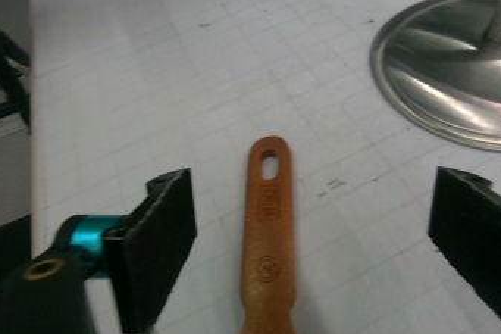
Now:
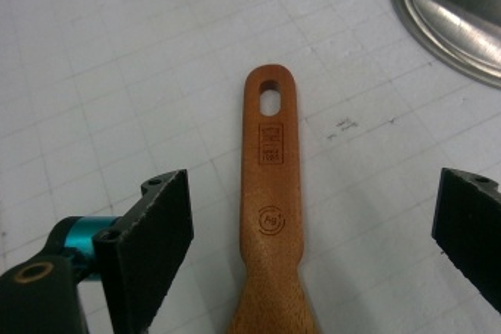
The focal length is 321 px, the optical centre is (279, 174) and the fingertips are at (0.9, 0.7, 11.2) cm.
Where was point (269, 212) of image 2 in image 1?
[265, 262]
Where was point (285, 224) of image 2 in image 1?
[280, 272]
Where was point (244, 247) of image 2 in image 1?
[244, 293]
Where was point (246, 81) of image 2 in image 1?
[250, 151]
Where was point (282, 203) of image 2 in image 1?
[277, 254]
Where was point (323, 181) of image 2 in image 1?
[315, 234]
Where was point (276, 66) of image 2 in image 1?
[275, 138]
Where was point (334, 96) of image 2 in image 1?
[325, 160]
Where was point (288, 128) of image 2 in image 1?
[283, 189]
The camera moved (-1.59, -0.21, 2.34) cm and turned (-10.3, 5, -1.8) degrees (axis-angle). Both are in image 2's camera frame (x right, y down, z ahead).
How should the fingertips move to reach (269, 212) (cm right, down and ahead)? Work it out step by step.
Same point in image 1: (265, 262)
Lens distortion: small
Without the rotation = (265, 262) rotated by (10.3, -5, 1.8) degrees = (236, 202)
Disparity in x = 236 - 269 = -33 px
Pixels from centre = 236 - 279 = -43 px
Depth = (focal length · move right - pixels from centre · move ahead) / disparity = (321 · (-1.59) - (-43) · 2.34) / (-33) = (-510.39 - (-100.62)) / (-33) = -409.77 / (-33) = 12.4 cm
Right of the camera = (x - centre x) · depth / focal length = (269 - 279) · 12.4 / 321 = -0.4 cm
Down from the camera = (y - centre y) · depth / focal length = (212 - 174) · 12.4 / 321 = 1.5 cm
Offset = (right, down, depth) - fingertips = (-0.4, 1.5, 12.4) - (0.9, 0.7, 11.2) = (-1.3, 0.8, 1.2) cm
Between the fingers? maybe
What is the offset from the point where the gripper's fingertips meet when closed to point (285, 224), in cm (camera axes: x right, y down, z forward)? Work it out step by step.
Same point in image 1: (280, 272)
Lens distortion: small
Without the rotation = (280, 272) rotated by (10.3, -5, 1.8) degrees = (250, 211)
Disparity in x = 250 - 285 = -35 px
Pixels from centre = 250 - 279 = -29 px
Depth = (focal length · move right - pixels from centre · move ahead) / disparity = (321 · (-1.59) - (-29) · 2.34) / (-35) = (-510.39 - (-67.86)) / (-35) = -442.53 / (-35) = 12.6 cm
Right of the camera = (x - centre x) · depth / focal length = (285 - 279) · 12.6 / 321 = 0.2 cm
Down from the camera = (y - centre y) · depth / focal length = (224 - 174) · 12.6 / 321 = 2.0 cm
Offset = (right, down, depth) - fingertips = (0.2, 2.0, 12.6) - (0.9, 0.7, 11.2) = (-0.7, 1.3, 1.4) cm
Between the fingers? maybe
